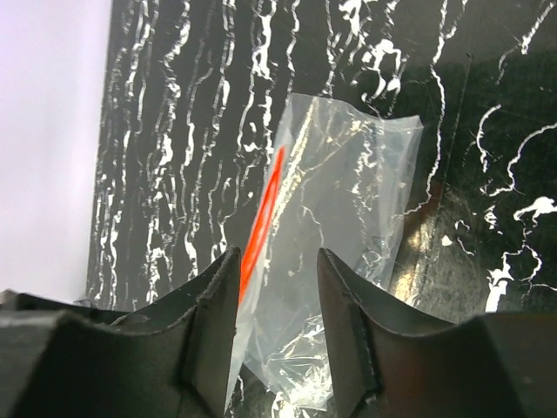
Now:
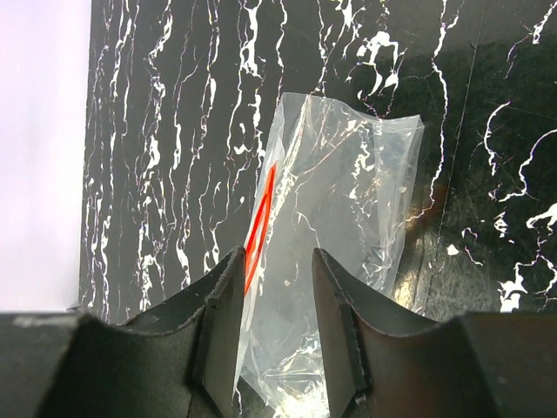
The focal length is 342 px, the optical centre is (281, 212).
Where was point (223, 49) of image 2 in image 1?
[237, 53]
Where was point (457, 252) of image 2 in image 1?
[450, 242]
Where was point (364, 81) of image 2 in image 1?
[368, 85]
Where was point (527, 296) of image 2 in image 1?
[514, 283]
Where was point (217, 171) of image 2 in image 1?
[227, 168]
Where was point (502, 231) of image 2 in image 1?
[492, 223]
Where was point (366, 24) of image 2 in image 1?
[372, 33]
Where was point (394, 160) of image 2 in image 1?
[394, 157]
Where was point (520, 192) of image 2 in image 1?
[508, 188]
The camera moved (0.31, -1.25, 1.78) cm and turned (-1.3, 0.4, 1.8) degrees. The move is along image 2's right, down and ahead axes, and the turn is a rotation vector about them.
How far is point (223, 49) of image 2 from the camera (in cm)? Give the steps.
Same point in image 1: (237, 53)
Lens distortion: small
Without the rotation = (237, 53) rotated by (1.3, -0.4, -1.8) degrees = (229, 45)
Parallax in x = 229 - 223 = 6 px, too small to triangulate
Depth ≈ 34.1 cm
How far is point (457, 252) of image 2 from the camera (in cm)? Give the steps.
Same point in image 1: (450, 242)
Lens distortion: small
Without the rotation = (450, 242) rotated by (1.3, -0.4, -1.8) degrees = (448, 229)
Parallax in y = 229 - 252 = -23 px
Pixels from centre = 229 - 212 = 17 px
Depth = (focal length · move down - pixels from centre · move ahead) / parallax = (342 · (-1.25) - 17 · 1.78) / (-23) = (-427.5 - 30.26) / (-23) = -457.76 / (-23) = 19.9 cm
